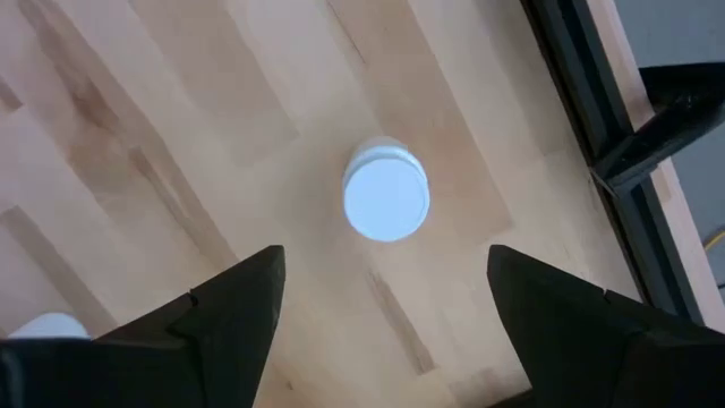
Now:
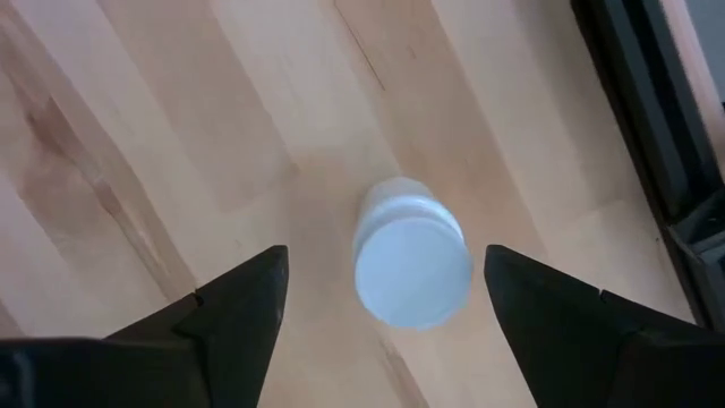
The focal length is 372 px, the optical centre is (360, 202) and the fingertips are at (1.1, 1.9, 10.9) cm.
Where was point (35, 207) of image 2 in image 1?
[81, 172]
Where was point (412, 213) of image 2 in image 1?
[388, 156]
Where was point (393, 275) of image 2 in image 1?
[374, 201]
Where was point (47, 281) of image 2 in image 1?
[93, 233]
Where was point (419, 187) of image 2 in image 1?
[396, 142]
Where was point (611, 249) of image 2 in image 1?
[553, 191]
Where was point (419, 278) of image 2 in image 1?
[393, 203]
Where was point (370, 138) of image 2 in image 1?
[357, 105]
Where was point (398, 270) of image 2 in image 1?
[377, 197]
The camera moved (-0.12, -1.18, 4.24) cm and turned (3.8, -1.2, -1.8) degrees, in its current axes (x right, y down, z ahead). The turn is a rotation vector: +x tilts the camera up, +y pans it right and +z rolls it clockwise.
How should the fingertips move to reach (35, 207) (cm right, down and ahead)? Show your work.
Match in image 1: (81, 172)
Lens distortion: small
Corrected for the turn = (81, 172) rotated by (-3.8, 1.2, 1.8) degrees = (95, 189)
Parallax in x = 95 − 35 = 60 px
Pixels from centre = 95 − 360 = -265 px
Depth = (focal length × move right − pixels from centre × move ahead) ÷ parallax = (372 × (-0.12) − (-265) × 4.24) ÷ 60 = (-44.64 − (-1123.6)) ÷ 60 = 1078.96 ÷ 60 = 18.0 cm
Right of the camera ≈ -16.0 cm
Down from the camera ≈ 0.3 cm
From the fingertips = (right, down, depth) − fingertips = (-16.0, 0.3, 18.0) − (1.1, 1.9, 10.9) = (-17.1, -1.6, 7.1) cm
Would the fingertips close on that exact spot? no
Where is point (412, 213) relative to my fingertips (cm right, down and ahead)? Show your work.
Match in image 1: (388, 156)
Lens distortion: small
Corrected for the turn = (388, 156) rotated by (-3.8, 1.2, 1.8) degrees = (397, 182)
Parallax in y = 182 − 213 = -31 px
Pixels from centre = 182 − 202 = -20 px
Depth = (focal length × move down − pixels from centre × move ahead) ÷ parallax = (372 × (-1.18) − (-20) × 4.24) ÷ (-31) = (-438.96 − (-84.8)) ÷ (-31) = -354.16 ÷ (-31) = 11.4 cm
Right of the camera = (x − centre x) × depth ÷ focal length = (412 − 360) × 11.4 ÷ 372 = 1.6 cm
Down from the camera = (y − centre y) × depth ÷ focal length = (213 − 202) × 11.4 ÷ 372 = 0.3 cm
From the fingertips = (right, down, depth) − fingertips = (1.6, 0.3, 11.4) − (1.1, 1.9, 10.9) = (0.5, -1.6, 0.5) cm
Would the fingertips close on that exact spot? maybe
